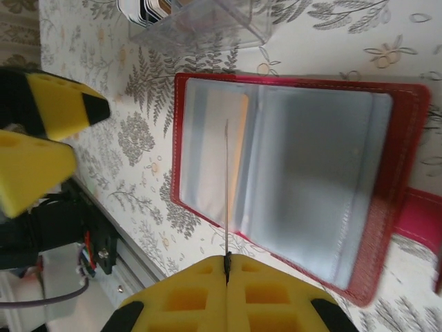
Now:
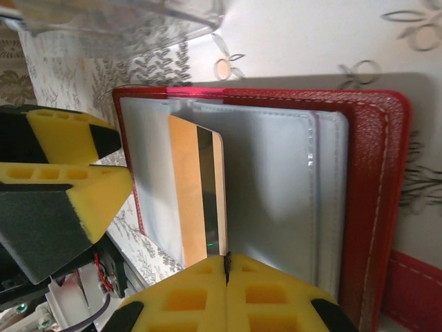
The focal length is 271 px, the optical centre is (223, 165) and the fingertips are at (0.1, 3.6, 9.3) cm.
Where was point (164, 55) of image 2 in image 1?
[215, 57]
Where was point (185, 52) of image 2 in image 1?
[234, 56]
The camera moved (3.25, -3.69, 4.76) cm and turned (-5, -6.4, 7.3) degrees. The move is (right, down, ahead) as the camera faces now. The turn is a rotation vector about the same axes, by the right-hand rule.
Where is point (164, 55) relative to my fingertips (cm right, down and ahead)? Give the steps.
In image 1: (215, 57)
Lens distortion: small
Corrected for the turn = (215, 57) rotated by (5, 6.4, -7.3) degrees = (230, 29)
Parallax in x = 230 - 164 = 66 px
Pixels from centre = 230 - 223 = 7 px
Depth = (focal length × move right - pixels from centre × move ahead) / parallax = (271 × 3.25 - 7 × 4.76) / 66 = (880.75 - 33.32) / 66 = 847.43 / 66 = 12.8 cm
Right of the camera = (x - centre x) × depth / focal length = (164 - 223) × 12.8 / 271 = -2.8 cm
Down from the camera = (y - centre y) × depth / focal length = (55 - 165) × 12.8 / 271 = -5.2 cm
From the fingertips = (right, down, depth) - fingertips = (-2.8, -5.2, 12.8) - (0.1, 3.6, 9.3) = (-2.9, -8.8, 3.5) cm
Would closing now pinch that exact spot? no
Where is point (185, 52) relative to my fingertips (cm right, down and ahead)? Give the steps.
In image 1: (234, 56)
Lens distortion: small
Corrected for the turn = (234, 56) rotated by (5, 6.4, -7.3) degrees = (249, 24)
Parallax in x = 249 - 185 = 64 px
Pixels from centre = 249 - 223 = 26 px
Depth = (focal length × move right - pixels from centre × move ahead) / parallax = (271 × 3.25 - 26 × 4.76) / 64 = (880.75 - 123.76) / 64 = 756.99 / 64 = 11.8 cm
Right of the camera = (x - centre x) × depth / focal length = (185 - 223) × 11.8 / 271 = -1.7 cm
Down from the camera = (y - centre y) × depth / focal length = (52 - 165) × 11.8 / 271 = -4.9 cm
From the fingertips = (right, down, depth) - fingertips = (-1.7, -4.9, 11.8) - (0.1, 3.6, 9.3) = (-1.8, -8.5, 2.5) cm
Would closing now pinch that exact spot? no
